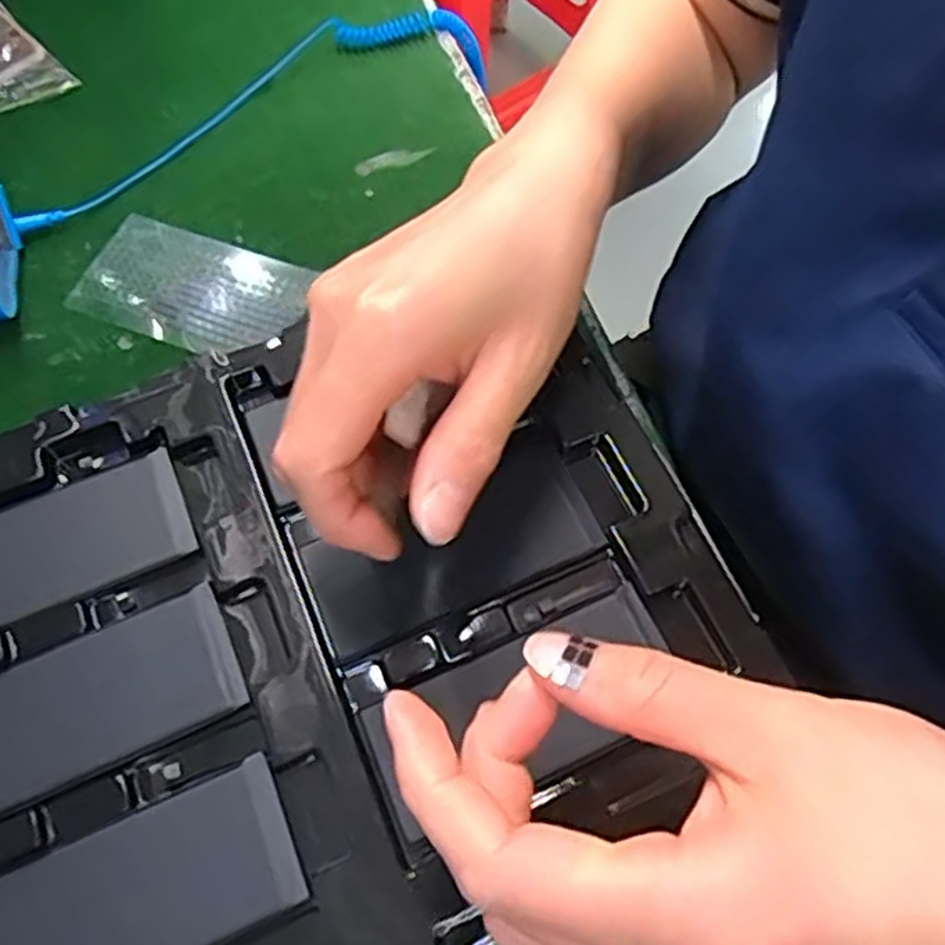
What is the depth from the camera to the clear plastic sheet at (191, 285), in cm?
39.8
